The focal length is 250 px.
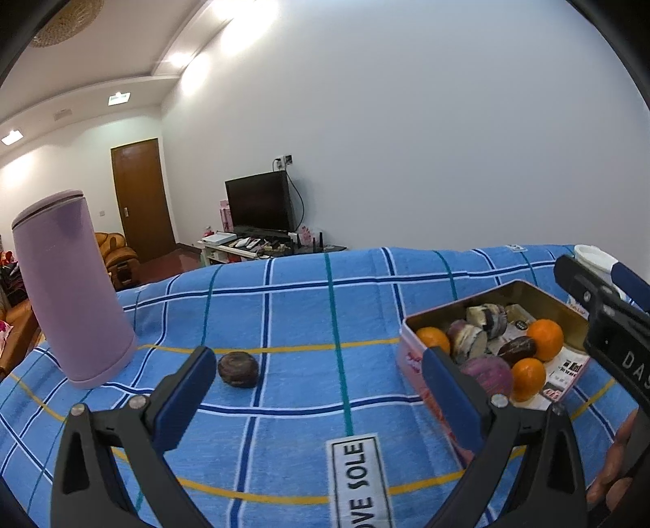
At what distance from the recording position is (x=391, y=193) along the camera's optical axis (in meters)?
1.294

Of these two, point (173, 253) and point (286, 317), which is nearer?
point (286, 317)

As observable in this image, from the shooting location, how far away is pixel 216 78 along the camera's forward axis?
183.0 cm

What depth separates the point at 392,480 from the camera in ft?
0.385

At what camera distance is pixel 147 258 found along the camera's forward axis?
3.566 metres

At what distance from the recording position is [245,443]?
6.13 inches

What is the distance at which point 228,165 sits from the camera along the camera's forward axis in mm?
2175

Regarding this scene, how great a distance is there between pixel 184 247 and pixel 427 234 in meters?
3.813

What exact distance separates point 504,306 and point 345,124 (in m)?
1.415

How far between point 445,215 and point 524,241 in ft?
1.471

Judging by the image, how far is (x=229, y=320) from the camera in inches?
11.22

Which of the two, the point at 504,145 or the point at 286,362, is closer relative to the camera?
the point at 286,362

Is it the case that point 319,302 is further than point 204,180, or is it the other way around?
point 204,180

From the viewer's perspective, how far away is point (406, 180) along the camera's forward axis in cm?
120.8

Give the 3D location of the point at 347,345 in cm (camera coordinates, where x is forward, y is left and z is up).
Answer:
(25.6, -3.1, -7.1)

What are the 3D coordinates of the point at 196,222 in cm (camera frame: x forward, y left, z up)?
(310.3, 168.4, 76.8)

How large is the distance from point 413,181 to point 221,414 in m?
1.324
